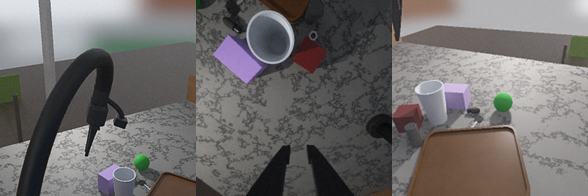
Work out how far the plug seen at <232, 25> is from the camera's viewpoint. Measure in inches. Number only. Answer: 9.0
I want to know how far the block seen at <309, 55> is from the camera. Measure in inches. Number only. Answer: 8.8
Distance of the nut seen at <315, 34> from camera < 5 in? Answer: No
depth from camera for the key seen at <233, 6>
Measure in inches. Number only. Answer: 9.0
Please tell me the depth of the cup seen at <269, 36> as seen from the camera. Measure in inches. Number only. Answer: 9.5
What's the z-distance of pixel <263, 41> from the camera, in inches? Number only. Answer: 8.7
